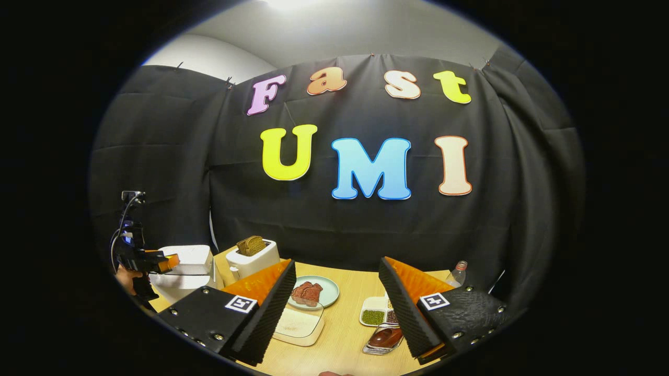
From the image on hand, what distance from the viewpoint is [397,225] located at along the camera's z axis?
0.671 meters

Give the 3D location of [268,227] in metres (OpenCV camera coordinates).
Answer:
(-0.350, 0.218, 0.808)

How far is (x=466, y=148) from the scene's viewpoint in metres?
0.582

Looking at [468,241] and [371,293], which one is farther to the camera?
[468,241]

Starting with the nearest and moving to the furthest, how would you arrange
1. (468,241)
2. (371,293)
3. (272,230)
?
(371,293), (468,241), (272,230)

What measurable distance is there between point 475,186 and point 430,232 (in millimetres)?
325

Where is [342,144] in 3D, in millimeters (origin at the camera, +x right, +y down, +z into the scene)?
(26, -230, 715)

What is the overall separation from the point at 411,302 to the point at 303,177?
0.730 metres

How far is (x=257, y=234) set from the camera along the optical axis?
826mm

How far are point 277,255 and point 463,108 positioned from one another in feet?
3.862

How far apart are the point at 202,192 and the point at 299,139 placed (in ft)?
2.371

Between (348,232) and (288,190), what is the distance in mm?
354

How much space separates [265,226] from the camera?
81.1 cm

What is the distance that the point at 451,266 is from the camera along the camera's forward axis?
599 millimetres

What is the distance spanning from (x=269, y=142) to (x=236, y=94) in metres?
0.582

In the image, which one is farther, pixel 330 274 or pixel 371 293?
pixel 330 274

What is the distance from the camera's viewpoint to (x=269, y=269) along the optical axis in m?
0.114

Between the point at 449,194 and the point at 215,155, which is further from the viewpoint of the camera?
the point at 215,155

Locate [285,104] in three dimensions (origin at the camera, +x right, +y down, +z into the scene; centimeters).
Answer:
(-27.5, -53.2, 77.4)

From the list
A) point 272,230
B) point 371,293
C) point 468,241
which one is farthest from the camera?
point 272,230

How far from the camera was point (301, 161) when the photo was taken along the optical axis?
2.457ft

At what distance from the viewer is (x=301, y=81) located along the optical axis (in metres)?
0.757

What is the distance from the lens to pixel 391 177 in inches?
26.51
